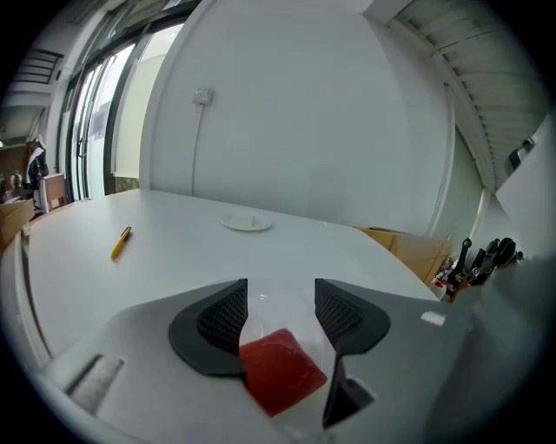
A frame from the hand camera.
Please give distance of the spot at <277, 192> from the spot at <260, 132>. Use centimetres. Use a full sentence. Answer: The spot at <260, 132> lies at a distance from the spot at <277, 192> of about 29.4 cm.
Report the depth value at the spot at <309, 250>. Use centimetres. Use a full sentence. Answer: Measured from the camera, the spot at <309, 250> is 30.0 cm away.
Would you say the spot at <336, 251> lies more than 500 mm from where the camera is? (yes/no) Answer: no
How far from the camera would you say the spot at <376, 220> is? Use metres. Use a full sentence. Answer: Relative to the camera, the spot at <376, 220> sits at a depth of 0.749 m.
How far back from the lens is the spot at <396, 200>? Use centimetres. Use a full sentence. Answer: The distance between the lens and the spot at <396, 200> is 71.6 cm.
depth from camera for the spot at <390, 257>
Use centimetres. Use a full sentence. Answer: From where the picture was taken, the spot at <390, 257> is about 32.5 cm away.
